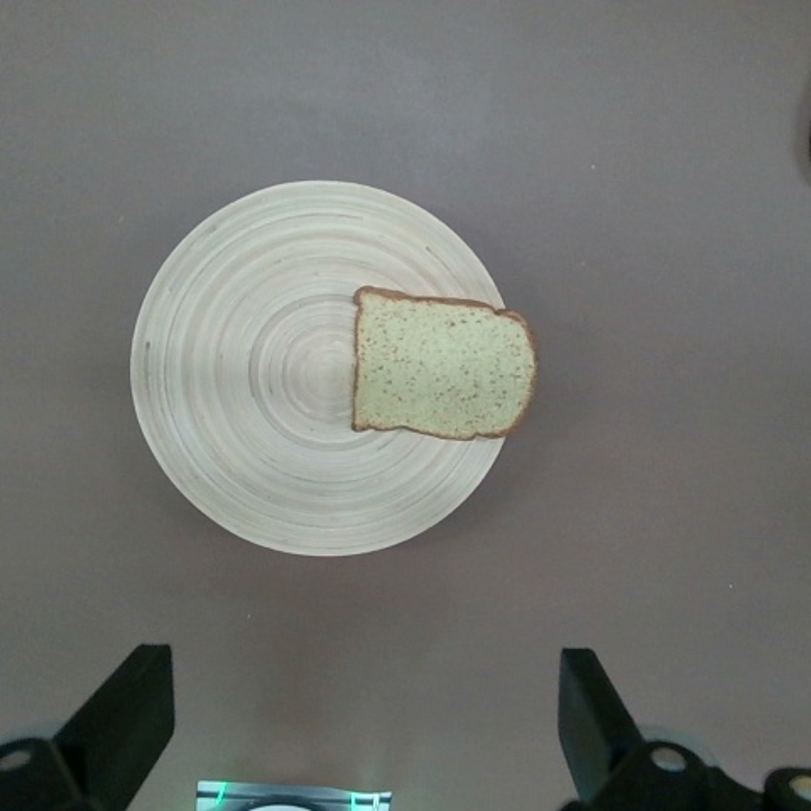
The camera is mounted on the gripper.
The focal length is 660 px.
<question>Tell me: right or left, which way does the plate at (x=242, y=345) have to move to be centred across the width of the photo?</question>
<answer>right</answer>
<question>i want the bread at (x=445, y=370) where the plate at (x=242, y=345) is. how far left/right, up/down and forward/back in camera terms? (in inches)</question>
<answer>left 6.4 inches, up 0.9 inches, forward 0.7 inches</answer>
